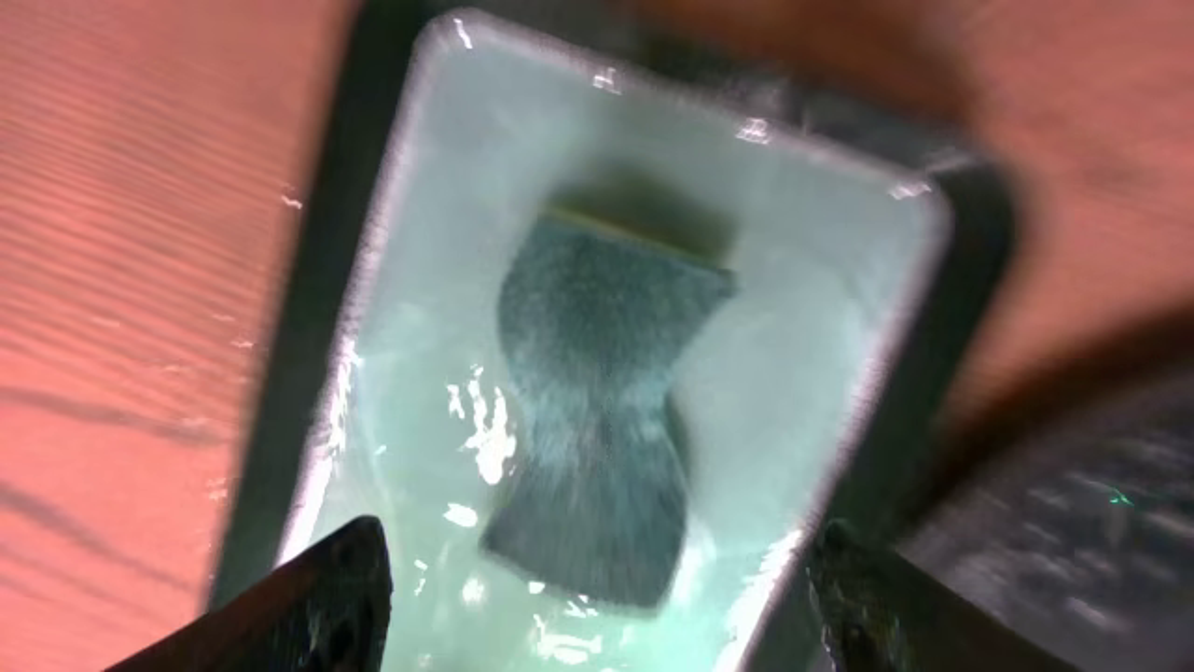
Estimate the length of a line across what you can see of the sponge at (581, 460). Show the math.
Actual size ~ 11.2 cm
Endpoints: (556, 587), (628, 236)
Size in the image = sqrt((628 - 556)**2 + (587 - 236)**2) = 358 px
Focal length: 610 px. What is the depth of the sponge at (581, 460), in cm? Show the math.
Distance from the camera = focal length * actual size / size in the image = 610 * 11.2 / 358 = 19.1 cm
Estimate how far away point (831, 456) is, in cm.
20.5
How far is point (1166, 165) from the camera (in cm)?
18.8
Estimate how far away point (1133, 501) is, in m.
0.204
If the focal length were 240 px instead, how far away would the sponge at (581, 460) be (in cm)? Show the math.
Distance from the camera = focal length * actual size / size in the image = 240 * 11.2 / 358 = 7.5 cm
